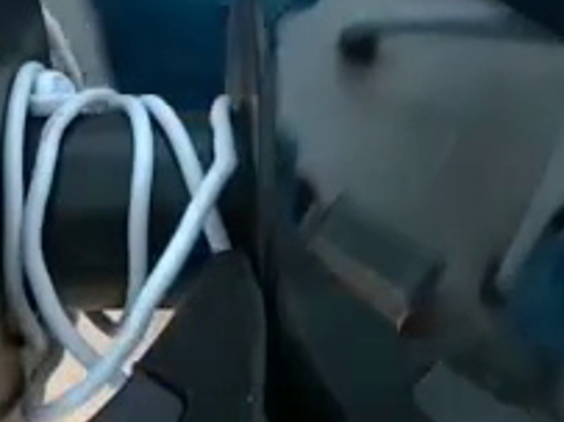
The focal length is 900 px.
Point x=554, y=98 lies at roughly 124.3 cm from the camera.
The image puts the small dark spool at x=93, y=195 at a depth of 12.1 cm.
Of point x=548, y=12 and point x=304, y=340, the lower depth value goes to point x=304, y=340.
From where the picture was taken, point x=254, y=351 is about 7.7 cm away.
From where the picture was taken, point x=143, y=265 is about 12.2 cm away.
